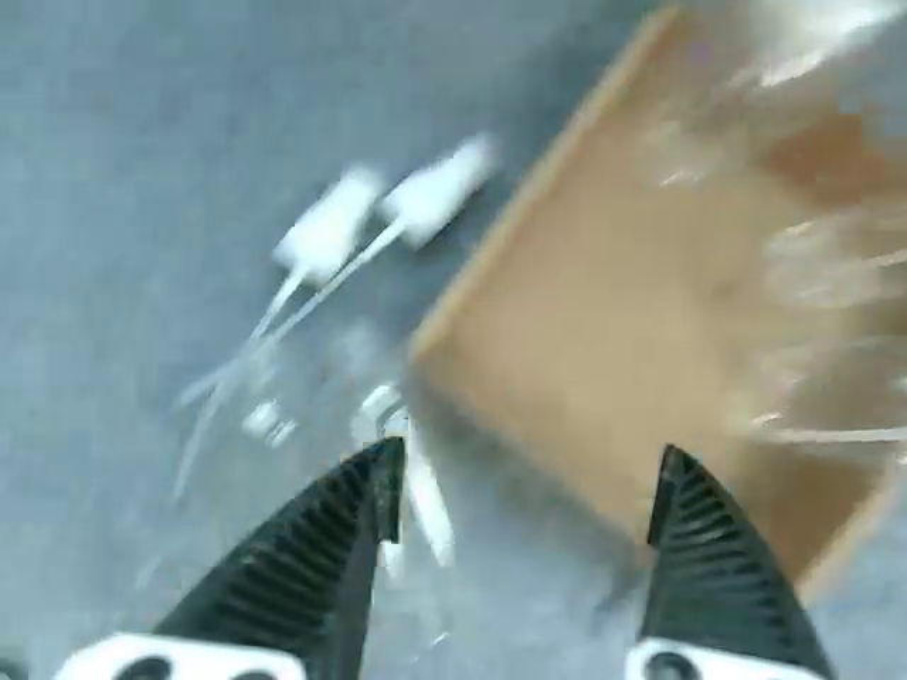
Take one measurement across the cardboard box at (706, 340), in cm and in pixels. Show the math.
True span ≈ 15.9 cm
Edges: (589, 505), (861, 126)
Span in the image = √((861 - 589)² + (505 - 126)²) = 467 px
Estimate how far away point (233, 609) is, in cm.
7.8
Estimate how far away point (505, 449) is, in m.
0.244
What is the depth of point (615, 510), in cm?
24.4
